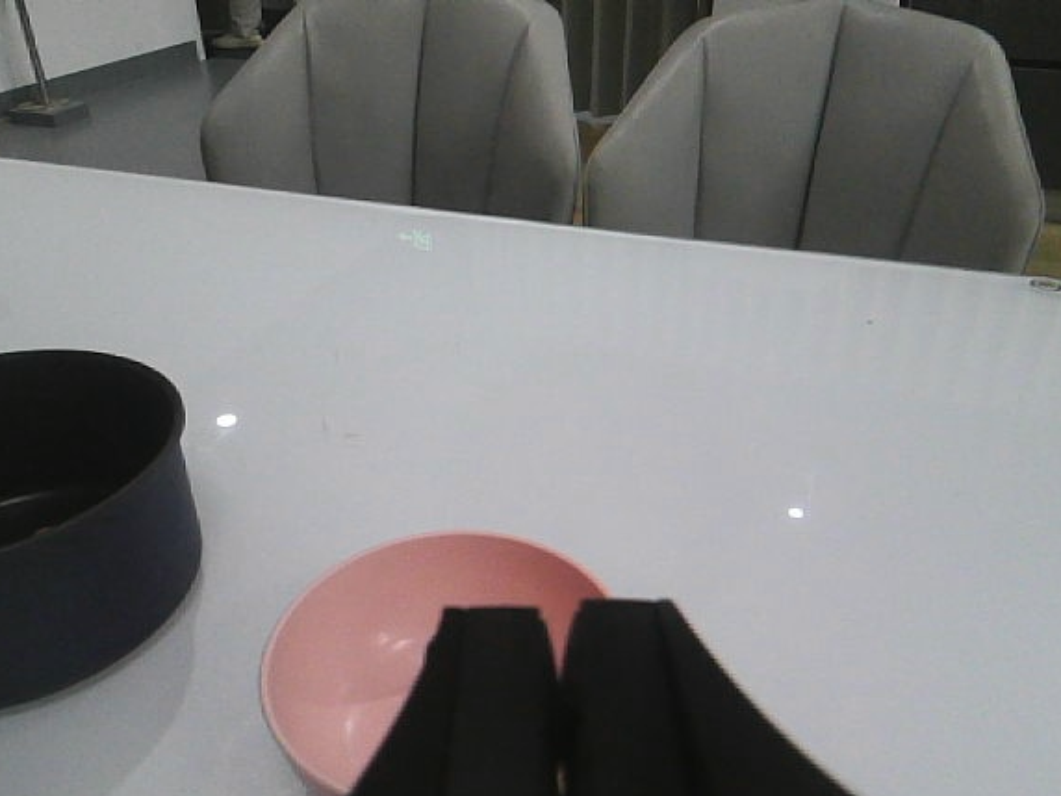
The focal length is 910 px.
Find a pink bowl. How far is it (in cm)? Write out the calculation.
Location: (344, 657)
Edge pixels: (269, 723), (550, 550)
Size in the image = sqrt((550 - 269)^2 + (723 - 550)^2) = 330 px
True size: about 13.0 cm
Distance from the camera = focal length * true size / size in the image = 910 * 13.0 / 330 = 35.8 cm
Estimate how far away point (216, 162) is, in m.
1.09
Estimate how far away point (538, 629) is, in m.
0.11
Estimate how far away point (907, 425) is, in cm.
57.0
